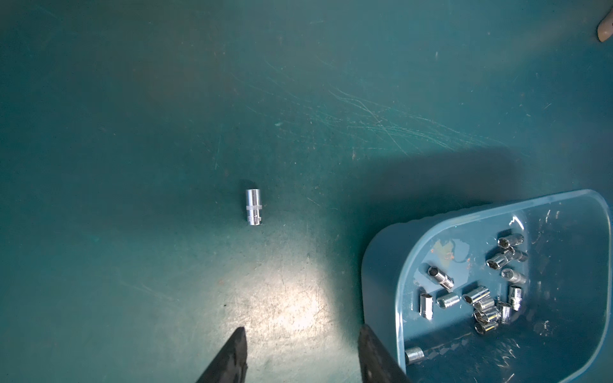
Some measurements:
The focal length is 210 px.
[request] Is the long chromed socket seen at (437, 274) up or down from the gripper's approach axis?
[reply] The gripper should go down.
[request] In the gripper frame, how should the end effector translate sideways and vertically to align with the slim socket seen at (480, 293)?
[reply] You'd move 19.4 cm right and 10.4 cm down.
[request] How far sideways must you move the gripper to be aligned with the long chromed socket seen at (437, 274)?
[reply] 13.4 cm right, roughly.
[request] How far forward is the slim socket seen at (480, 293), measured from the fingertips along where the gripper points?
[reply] Looks like 10.4 cm.
